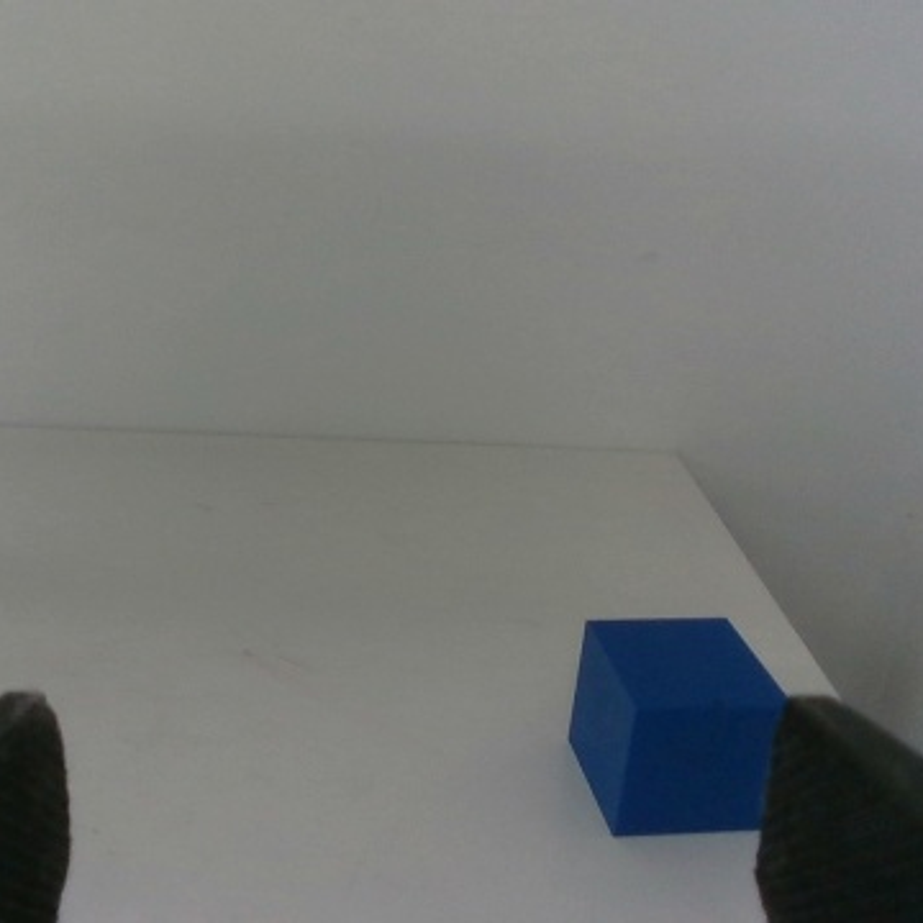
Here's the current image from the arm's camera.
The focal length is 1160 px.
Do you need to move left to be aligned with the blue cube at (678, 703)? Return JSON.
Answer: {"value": false}
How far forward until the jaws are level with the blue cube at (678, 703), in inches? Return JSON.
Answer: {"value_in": 8.2}
